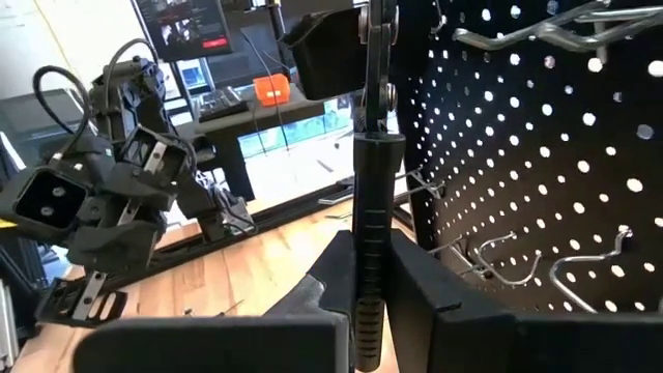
So how far away from us is the black-handled pliers located at (370, 207) in this picture? Give it in centimetres. Number only.
8.5
Depth-wise, which is further back, point (51, 308) or point (630, 96)?
point (51, 308)
How far into the scene is point (140, 306), counting from the camera? Give it in centimetres. Number only.
62.6
If I'm looking through this camera, how far away is point (483, 273)? Give it in centimetres. Number only.
30.2
Which one is less deep in the scene, point (108, 92) or point (149, 35)?
point (108, 92)
In this picture, how far from the camera is point (202, 162)? Give it in centimetres. Number only.
101.5
Using depth, how far is point (140, 306) from the black-handled pliers located at (370, 207)? Give it in centimetres. Number only.
69.6
